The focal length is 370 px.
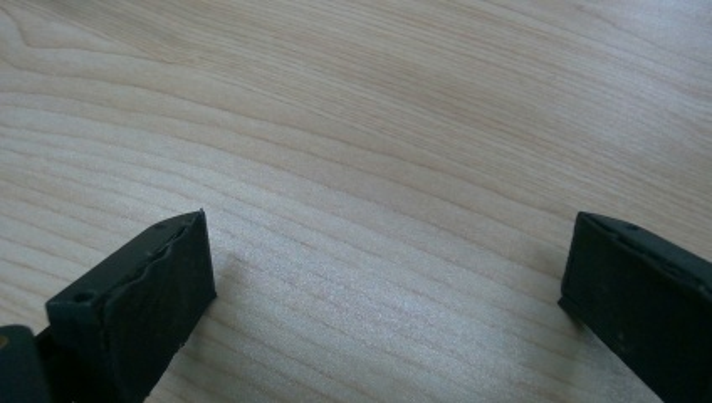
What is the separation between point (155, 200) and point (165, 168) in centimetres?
1.1

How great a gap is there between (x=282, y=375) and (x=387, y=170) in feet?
0.213

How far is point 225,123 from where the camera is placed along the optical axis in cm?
12.4

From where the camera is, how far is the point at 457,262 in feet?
0.334

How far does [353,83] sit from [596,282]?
0.096 m

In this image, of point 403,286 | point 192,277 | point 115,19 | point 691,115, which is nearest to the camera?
point 192,277

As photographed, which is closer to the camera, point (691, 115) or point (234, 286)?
point (234, 286)

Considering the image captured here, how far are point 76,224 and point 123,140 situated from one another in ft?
0.101

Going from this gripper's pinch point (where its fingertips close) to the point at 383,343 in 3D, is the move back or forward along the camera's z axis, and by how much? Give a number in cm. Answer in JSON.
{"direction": "back", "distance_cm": 1.9}

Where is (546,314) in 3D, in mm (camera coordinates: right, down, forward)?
(50, 30, 96)

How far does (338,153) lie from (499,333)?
7.0cm

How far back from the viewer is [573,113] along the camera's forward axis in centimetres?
12.4

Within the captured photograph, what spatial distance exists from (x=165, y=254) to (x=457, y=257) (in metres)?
0.073

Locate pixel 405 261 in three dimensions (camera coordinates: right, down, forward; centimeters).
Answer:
(1.4, 1.7, 10.2)

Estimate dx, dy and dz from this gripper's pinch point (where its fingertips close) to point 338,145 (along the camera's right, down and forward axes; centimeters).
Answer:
(-1.4, -2.5, 0.7)

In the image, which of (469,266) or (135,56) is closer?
(469,266)

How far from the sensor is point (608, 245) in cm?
7.1

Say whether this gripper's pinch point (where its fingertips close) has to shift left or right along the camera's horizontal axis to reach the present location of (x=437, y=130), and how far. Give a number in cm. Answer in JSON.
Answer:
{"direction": "right", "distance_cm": 1.8}

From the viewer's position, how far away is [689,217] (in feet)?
0.350

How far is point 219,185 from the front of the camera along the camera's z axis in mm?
114

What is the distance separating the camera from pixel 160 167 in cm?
11.7

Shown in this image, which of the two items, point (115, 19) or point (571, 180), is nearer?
point (571, 180)

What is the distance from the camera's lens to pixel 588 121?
0.122 meters

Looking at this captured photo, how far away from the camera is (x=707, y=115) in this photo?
0.123 meters

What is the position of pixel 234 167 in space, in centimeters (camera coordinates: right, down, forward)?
(-3.9, -1.1, 11.6)

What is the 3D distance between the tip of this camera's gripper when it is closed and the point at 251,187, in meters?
0.043

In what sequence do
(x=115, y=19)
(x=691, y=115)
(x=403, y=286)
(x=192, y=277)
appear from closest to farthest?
(x=192, y=277)
(x=403, y=286)
(x=691, y=115)
(x=115, y=19)
